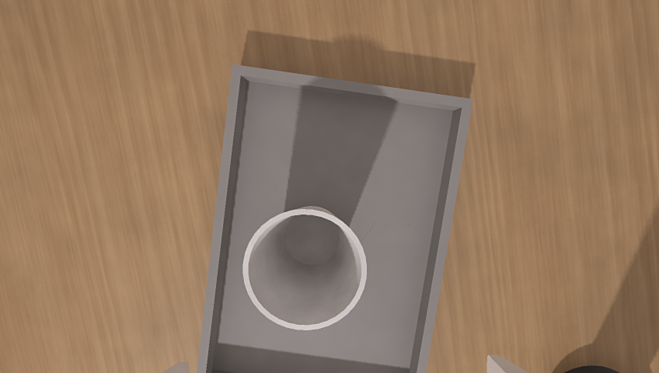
How far does the camera sit from the cup at 305,269? Use meters. about 0.281 m
Distance of the tray at 351,175 from the lens? Use meters. about 0.288 m
hey which is further back, pixel 328,294 or pixel 168,167 pixel 168,167
Depth reading at pixel 133,1? Use meters. about 0.279 m
Pixel 88,16 — depth? Use meters. about 0.280 m
Between pixel 333,154 and the cup at 305,269, what's the distance? Use meters. about 0.090 m
What's the range from the camera to pixel 333,154? Use meters. about 0.286 m
